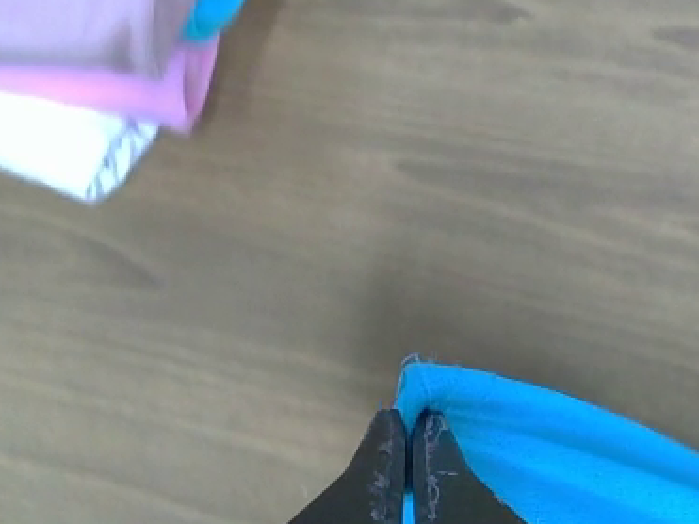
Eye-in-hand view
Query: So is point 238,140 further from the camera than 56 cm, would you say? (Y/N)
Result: N
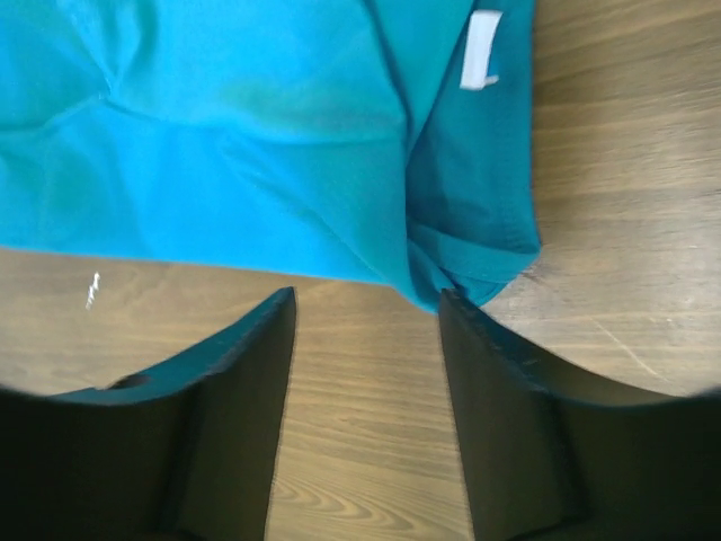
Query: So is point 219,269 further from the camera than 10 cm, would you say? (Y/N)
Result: Y
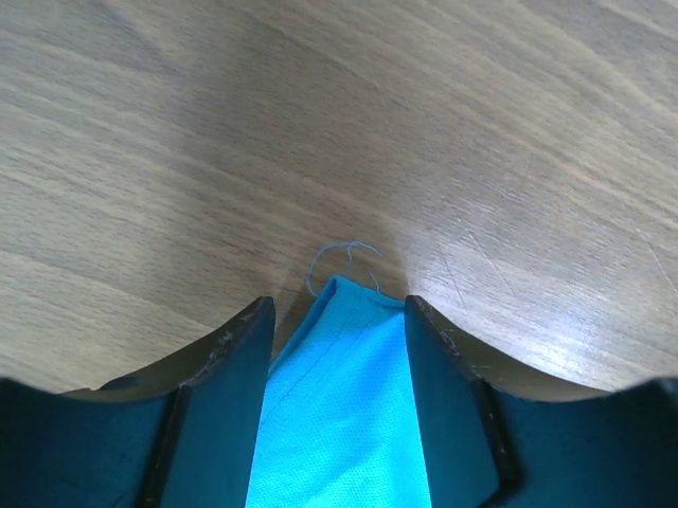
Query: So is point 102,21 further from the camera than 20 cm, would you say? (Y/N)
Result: N
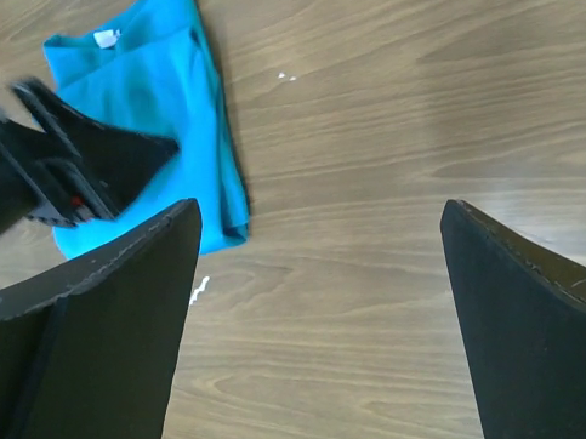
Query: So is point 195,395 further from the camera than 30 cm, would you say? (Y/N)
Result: Y
